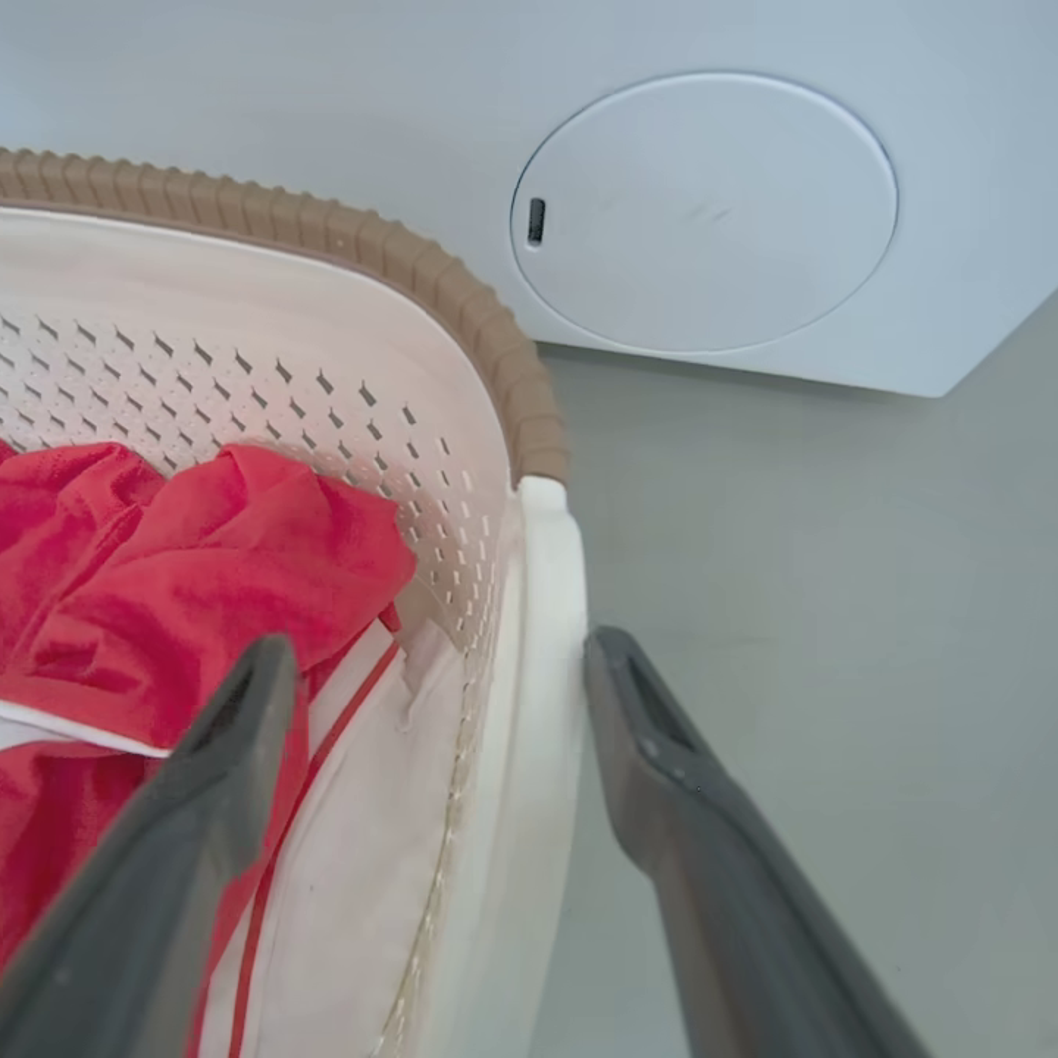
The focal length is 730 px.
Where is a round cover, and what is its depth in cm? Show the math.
Location: (706, 213)
Edge pixels: (515, 213), (897, 213)
Size in pixels = 897 - 515 = 382 px
Physical size ~ 10.0 cm
Distance = focal length * physical size / size in pixels = 730 * 10.0 / 382 = 19.1 cm
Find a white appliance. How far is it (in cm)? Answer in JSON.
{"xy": [1030, 178], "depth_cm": 16.7}
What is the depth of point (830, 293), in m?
0.219
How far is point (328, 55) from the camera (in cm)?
17.5
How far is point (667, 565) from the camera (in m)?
0.261
